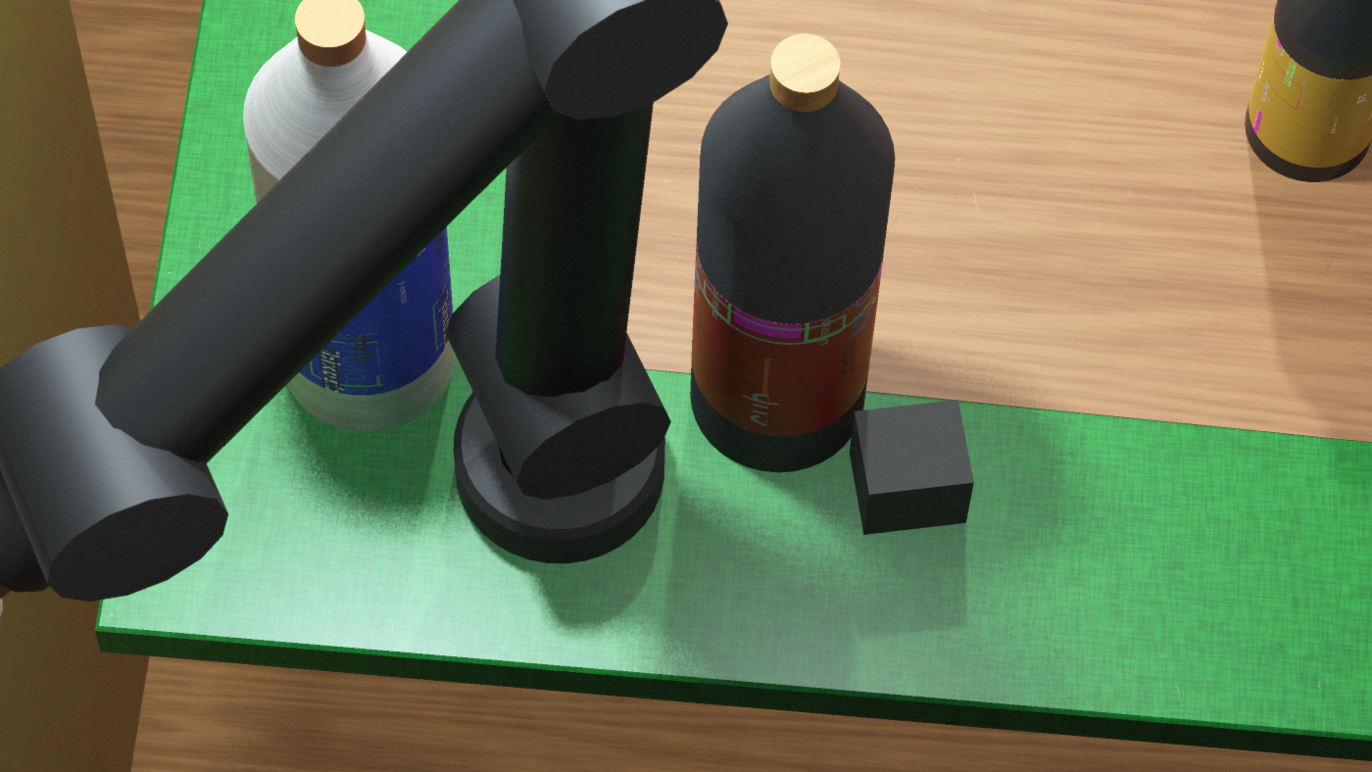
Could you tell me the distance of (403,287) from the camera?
1825 mm

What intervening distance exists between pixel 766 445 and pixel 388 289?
0.701ft

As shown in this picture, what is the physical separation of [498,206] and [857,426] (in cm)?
23.8

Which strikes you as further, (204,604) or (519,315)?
(204,604)

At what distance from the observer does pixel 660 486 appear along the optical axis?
1.911m

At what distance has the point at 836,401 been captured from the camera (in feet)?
6.180

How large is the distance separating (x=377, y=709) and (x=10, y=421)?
1.299 m

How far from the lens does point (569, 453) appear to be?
5.954 feet

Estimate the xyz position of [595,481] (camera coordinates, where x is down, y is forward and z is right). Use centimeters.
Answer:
(4.6, 185.4, -4.3)

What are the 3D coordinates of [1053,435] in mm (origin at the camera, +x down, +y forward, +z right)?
(25, 1947, 185)

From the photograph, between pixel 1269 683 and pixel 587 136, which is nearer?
pixel 587 136

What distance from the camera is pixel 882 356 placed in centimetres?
196.6

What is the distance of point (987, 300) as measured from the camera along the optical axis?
1.982 m

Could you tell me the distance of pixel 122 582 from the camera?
5.328 ft

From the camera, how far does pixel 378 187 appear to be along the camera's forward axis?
1.551m

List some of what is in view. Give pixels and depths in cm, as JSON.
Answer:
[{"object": "block", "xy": [910, 466], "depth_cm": 188.7}]

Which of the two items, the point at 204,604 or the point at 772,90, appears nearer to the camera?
the point at 772,90

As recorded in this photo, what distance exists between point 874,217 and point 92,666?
3.498ft
